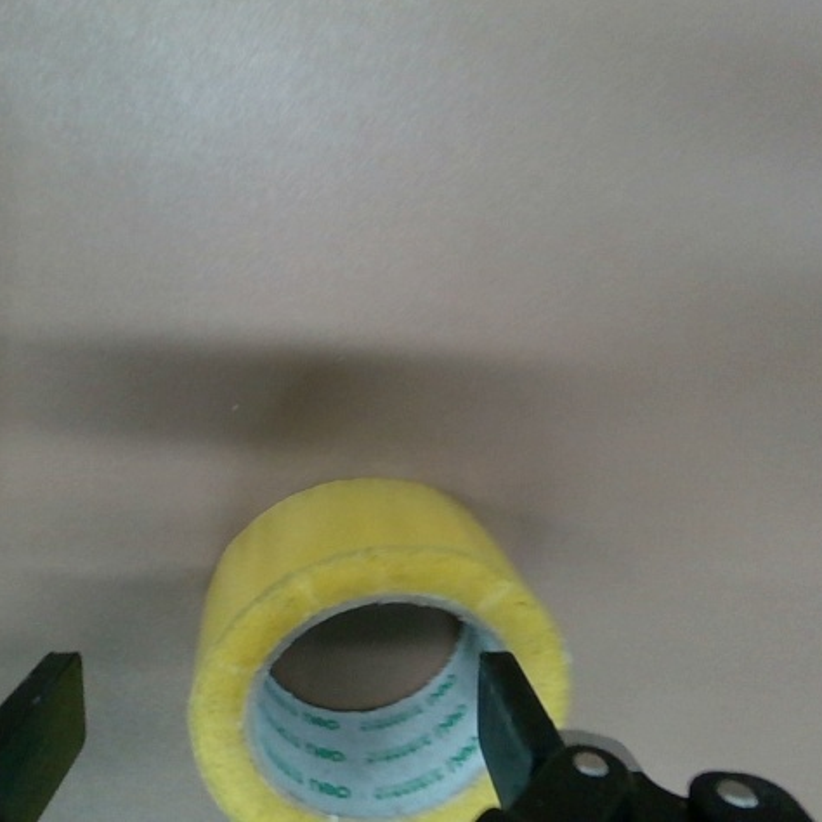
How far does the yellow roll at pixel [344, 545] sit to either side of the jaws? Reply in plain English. Should be 16 millimetres right.
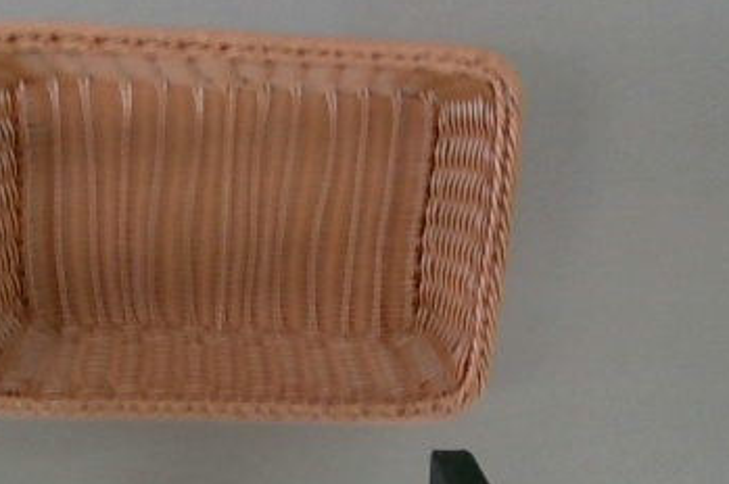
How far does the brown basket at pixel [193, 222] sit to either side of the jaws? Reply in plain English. Should be 25 millimetres left.
